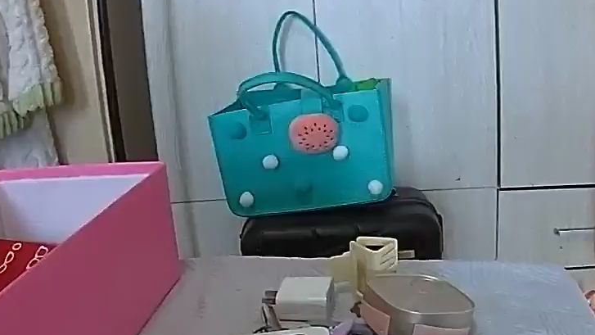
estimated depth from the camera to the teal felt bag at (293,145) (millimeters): 1040
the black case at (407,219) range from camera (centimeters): 108.3
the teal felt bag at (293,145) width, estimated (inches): 12.6
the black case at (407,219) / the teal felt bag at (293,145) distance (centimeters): 23.9
